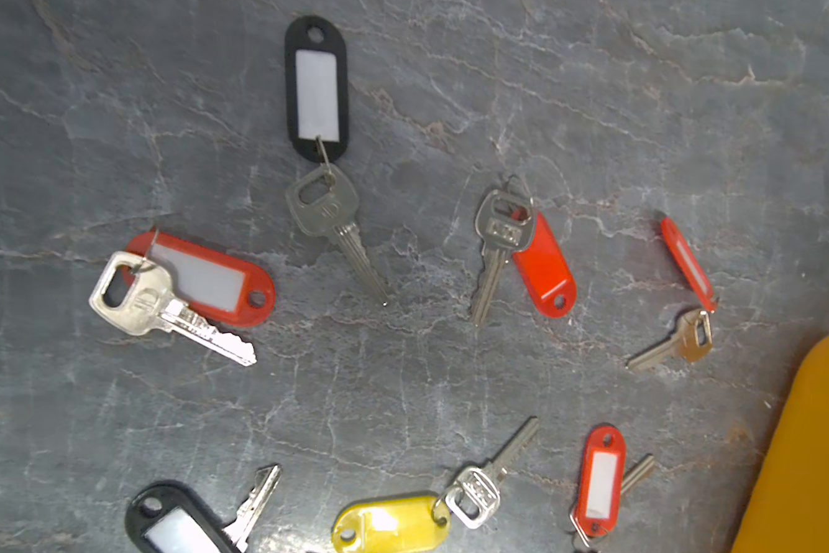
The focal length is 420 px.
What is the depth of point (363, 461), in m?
0.170
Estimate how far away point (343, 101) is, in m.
0.157
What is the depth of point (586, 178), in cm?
19.1
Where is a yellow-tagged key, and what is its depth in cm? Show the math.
Location: (404, 525)
Edges: (332, 537), (448, 518)
Size in the image = sqrt((448 - 332)^2 + (537 - 518)^2) = 118 px
True size ≈ 4.8 cm
Depth = focal length * true size / size in the image = 420 * 4.8 / 118 = 17.1 cm
